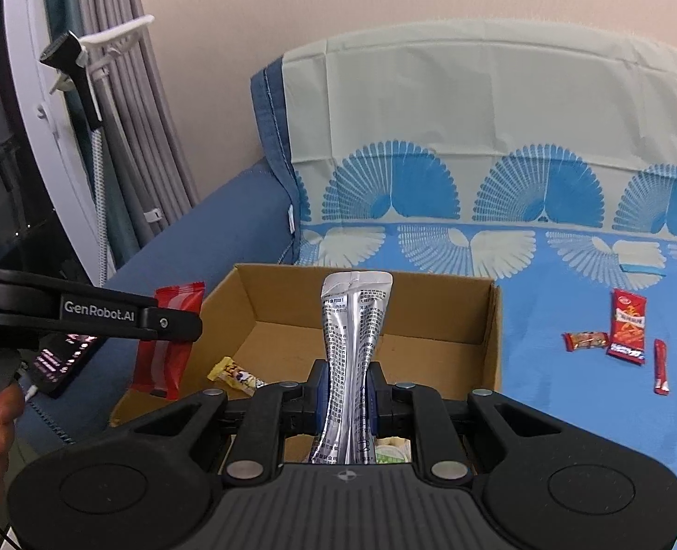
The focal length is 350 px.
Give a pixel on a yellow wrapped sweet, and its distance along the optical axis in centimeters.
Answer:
(234, 372), 38.8 centimeters

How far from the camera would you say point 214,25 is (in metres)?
0.73

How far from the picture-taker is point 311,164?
683mm

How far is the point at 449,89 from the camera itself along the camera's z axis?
55.0 centimetres

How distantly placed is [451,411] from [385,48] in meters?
0.66

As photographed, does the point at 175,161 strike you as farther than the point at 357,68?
Yes

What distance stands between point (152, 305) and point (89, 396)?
0.805 feet

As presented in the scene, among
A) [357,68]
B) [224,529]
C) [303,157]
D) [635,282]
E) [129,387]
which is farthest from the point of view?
[303,157]

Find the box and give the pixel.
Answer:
[487,344]

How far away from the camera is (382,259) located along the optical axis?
2.167 ft

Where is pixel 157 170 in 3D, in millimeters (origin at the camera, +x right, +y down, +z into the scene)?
(-541, -314, 906)

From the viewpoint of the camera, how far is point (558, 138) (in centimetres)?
51.3

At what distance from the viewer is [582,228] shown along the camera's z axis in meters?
0.56

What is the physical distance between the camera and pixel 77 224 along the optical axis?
90.1 cm

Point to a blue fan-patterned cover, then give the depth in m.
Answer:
[561, 264], 0.534 m

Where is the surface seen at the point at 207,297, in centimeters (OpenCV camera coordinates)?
(-16.6, 2.7, 42.1)

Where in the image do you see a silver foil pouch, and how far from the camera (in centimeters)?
(352, 349), 12.3 centimeters

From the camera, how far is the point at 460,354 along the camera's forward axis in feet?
1.33

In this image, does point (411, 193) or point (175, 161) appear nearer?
point (411, 193)

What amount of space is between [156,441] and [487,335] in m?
0.37

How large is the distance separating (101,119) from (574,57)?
1.00 meters
